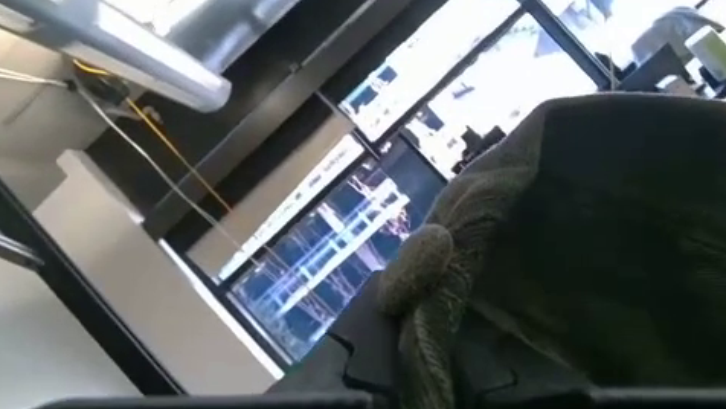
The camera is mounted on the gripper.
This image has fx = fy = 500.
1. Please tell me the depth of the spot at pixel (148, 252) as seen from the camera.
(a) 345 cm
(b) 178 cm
a
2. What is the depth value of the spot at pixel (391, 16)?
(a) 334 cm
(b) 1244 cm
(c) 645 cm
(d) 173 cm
a
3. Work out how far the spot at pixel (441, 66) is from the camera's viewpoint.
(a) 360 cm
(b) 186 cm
a
